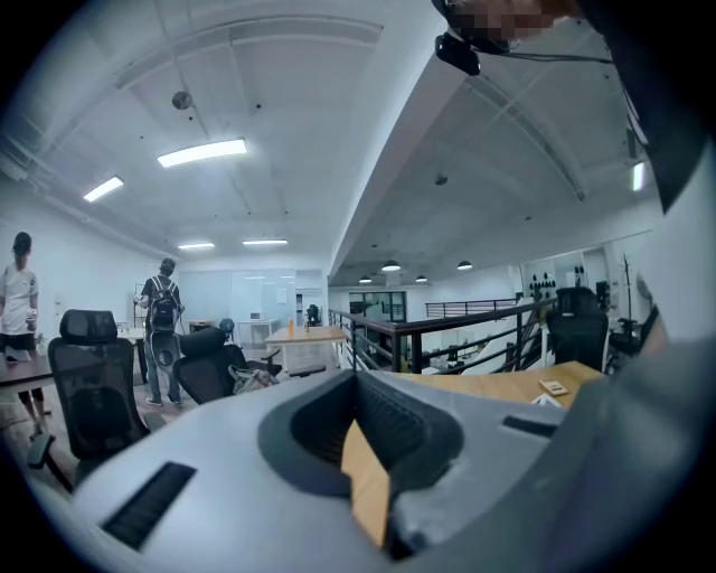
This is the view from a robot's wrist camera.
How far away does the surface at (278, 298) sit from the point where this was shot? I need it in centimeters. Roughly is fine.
478
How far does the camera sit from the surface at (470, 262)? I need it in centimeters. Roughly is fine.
573
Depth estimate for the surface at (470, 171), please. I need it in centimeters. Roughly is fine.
258
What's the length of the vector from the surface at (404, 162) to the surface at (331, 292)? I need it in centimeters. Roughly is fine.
622
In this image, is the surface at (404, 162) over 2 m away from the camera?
no
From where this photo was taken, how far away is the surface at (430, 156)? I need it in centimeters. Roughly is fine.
233
